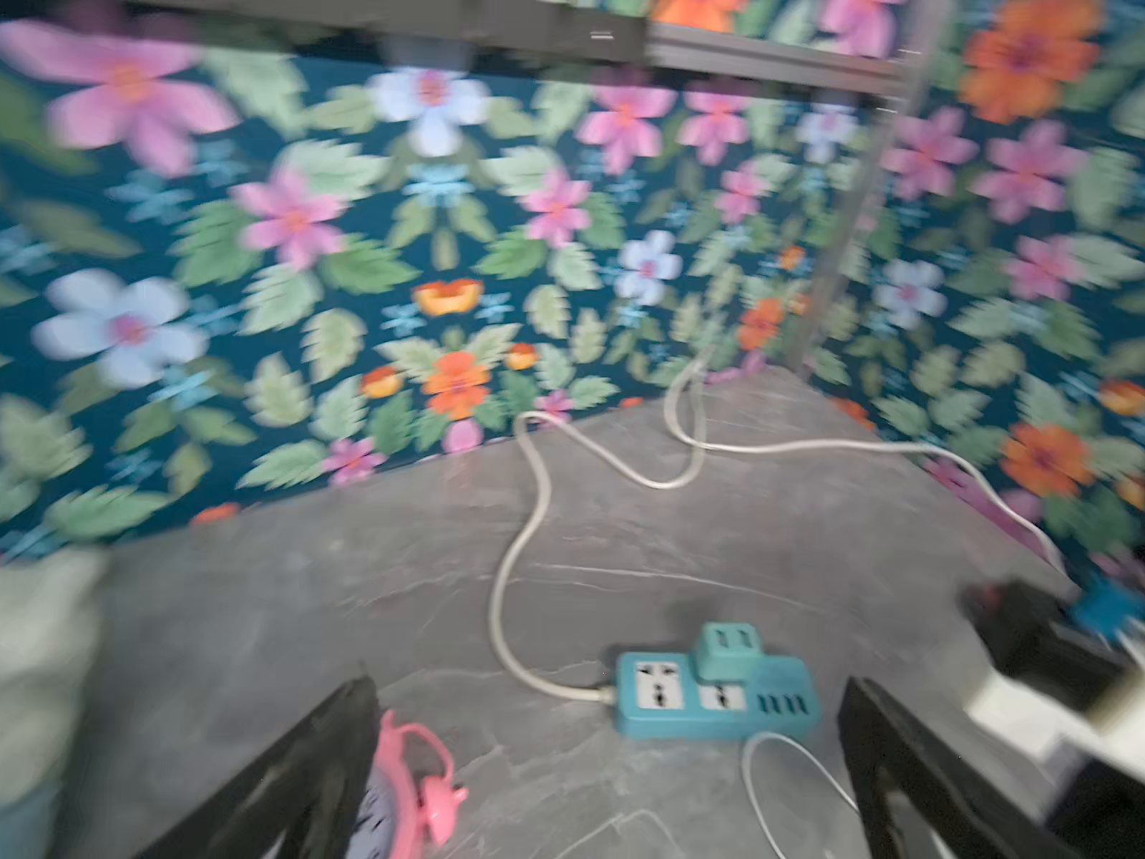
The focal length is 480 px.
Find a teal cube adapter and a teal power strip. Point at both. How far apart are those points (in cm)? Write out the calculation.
Teal cube adapter: at (730, 642), depth ≈ 36.4 cm
Teal power strip: at (673, 705), depth ≈ 36.5 cm
Gap across the image ≈ 6.3 cm
Depth gap = 36.5 − 36.4 = 0.1 cm
Total distance = √(gap across the image² + depth gap²) = √(6.3² + 0.1²) = 6.3 cm
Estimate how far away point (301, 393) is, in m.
0.469
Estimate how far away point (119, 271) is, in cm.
35.5
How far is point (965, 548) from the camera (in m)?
0.584
